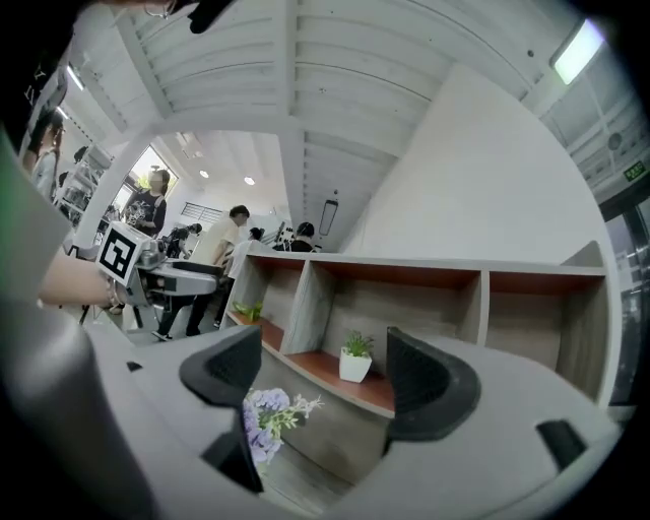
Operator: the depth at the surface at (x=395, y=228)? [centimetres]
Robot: Depth: 114 cm.
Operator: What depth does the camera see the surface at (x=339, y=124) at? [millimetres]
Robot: It's 1233 mm away.
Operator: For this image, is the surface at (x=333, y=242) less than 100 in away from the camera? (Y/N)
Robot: N
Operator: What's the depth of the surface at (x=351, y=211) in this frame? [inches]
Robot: The surface at (x=351, y=211) sits about 108 in away.
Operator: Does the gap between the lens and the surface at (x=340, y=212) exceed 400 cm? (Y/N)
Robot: N
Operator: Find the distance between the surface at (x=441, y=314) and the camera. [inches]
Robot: Approximately 10 in.
